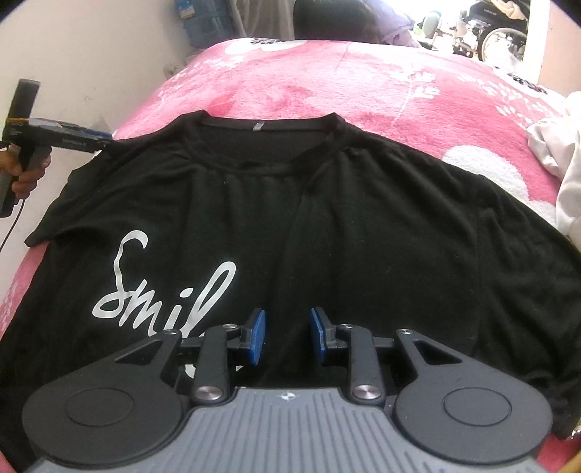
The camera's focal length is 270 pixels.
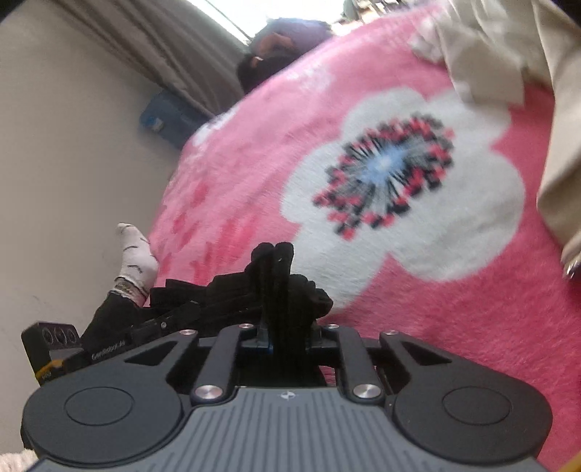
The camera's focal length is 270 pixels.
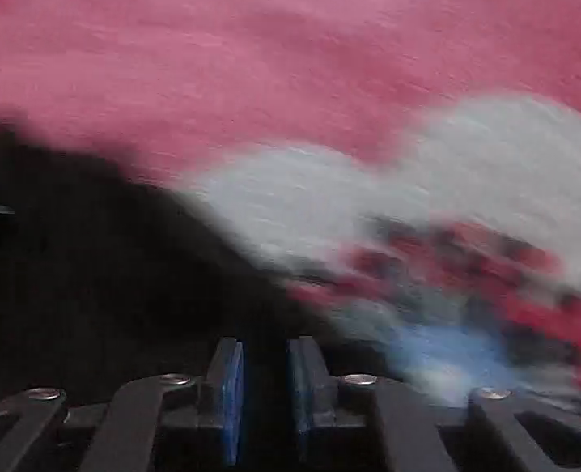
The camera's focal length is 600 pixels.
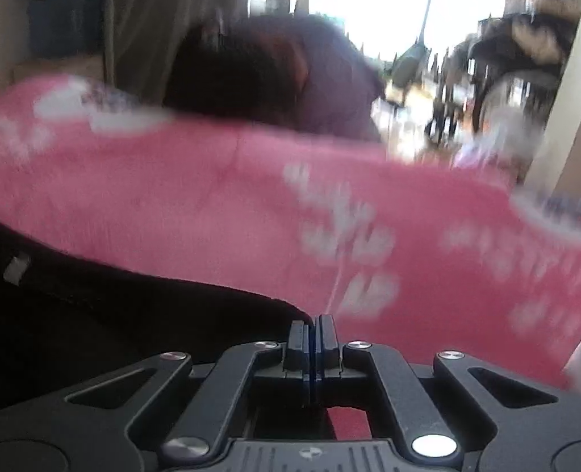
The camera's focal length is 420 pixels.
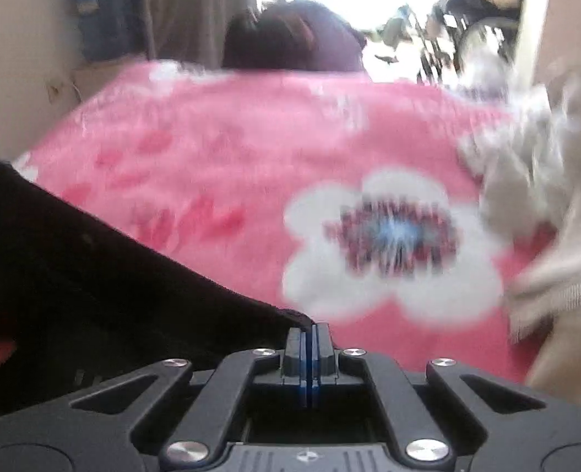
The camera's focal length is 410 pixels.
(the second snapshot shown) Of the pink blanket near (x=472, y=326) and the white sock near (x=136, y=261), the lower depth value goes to the pink blanket.
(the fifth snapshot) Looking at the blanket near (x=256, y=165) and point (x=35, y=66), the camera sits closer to the blanket near (x=256, y=165).
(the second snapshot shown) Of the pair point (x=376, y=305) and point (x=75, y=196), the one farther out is point (x=75, y=196).
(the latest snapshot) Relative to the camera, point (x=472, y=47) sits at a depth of 175.0 cm.
